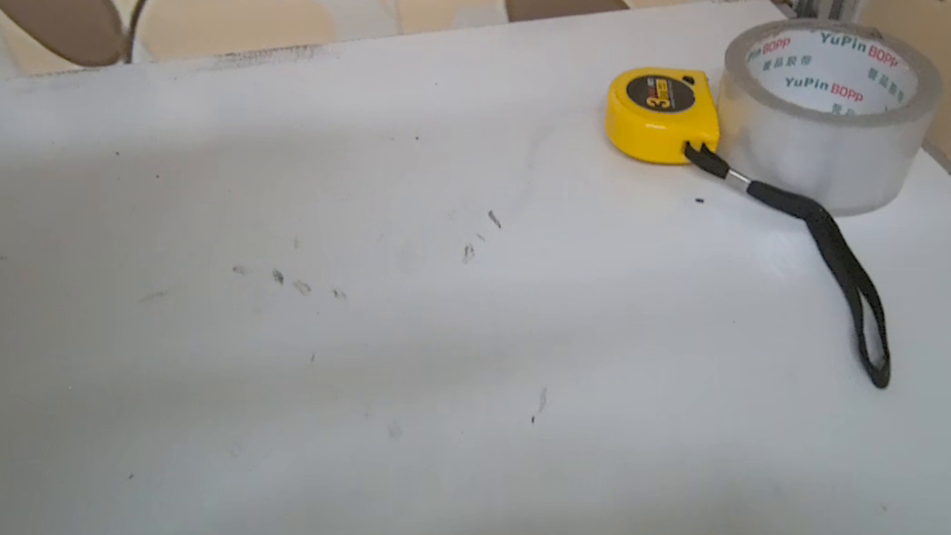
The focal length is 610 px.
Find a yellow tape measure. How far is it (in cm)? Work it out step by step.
Pixel: (663, 118)
Edges: (605, 117), (718, 117)
Span in pixels = 718 - 605 = 113 px
True span: about 5.5 cm
Distance from the camera = focal length * true span / span in pixels = 610 * 5.5 / 113 = 29.7 cm
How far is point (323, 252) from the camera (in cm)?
26.9
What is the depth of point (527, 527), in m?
0.182
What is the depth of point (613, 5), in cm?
48.3
